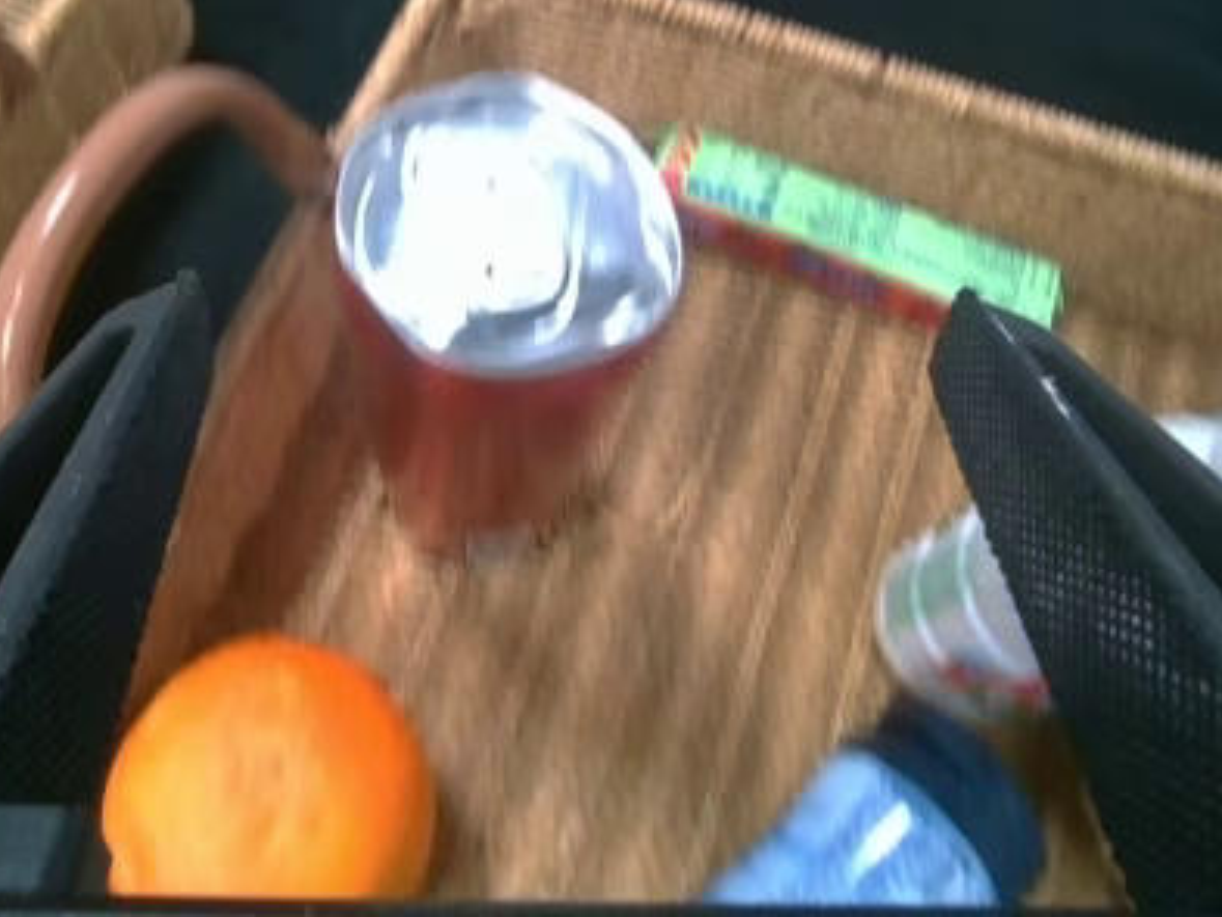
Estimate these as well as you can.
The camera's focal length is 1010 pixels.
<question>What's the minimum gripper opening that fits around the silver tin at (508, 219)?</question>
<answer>approx. 5.2 cm</answer>
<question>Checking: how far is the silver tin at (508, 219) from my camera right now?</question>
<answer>approx. 15.9 cm</answer>
